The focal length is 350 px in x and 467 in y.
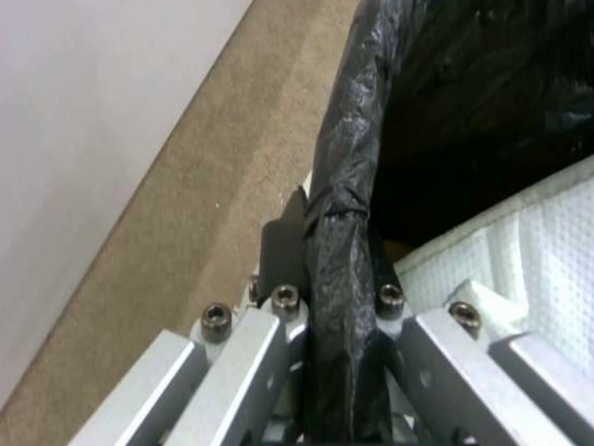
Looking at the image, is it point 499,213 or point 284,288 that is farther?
point 499,213

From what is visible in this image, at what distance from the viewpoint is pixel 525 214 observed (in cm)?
17.8

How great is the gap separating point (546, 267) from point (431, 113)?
0.252 ft

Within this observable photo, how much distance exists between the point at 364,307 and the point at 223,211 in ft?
1.60

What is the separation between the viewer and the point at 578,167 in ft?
0.57

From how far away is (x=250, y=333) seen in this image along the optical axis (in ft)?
0.27

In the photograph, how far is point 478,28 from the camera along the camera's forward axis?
162mm

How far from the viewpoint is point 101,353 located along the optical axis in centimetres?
44.7

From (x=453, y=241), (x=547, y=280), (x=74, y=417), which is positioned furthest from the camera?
(x=74, y=417)

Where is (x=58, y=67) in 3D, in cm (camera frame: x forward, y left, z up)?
(33.1, 23.6, 11.5)

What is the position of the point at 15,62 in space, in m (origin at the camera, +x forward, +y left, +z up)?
(0.287, 0.243, 0.104)

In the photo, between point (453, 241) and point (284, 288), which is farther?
point (453, 241)

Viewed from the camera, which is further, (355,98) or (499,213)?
(499,213)

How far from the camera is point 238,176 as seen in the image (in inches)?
23.15

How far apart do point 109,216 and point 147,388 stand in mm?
489

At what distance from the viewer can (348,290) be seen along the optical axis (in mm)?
91

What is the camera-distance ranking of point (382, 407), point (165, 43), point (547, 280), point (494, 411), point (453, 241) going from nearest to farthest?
point (494, 411)
point (382, 407)
point (547, 280)
point (453, 241)
point (165, 43)

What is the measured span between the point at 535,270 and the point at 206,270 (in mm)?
426

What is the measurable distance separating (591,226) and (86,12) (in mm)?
427

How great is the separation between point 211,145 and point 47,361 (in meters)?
0.34

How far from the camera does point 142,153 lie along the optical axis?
524mm

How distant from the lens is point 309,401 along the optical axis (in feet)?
0.30

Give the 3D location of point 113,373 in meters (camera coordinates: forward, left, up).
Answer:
(0.440, 0.237, -0.145)
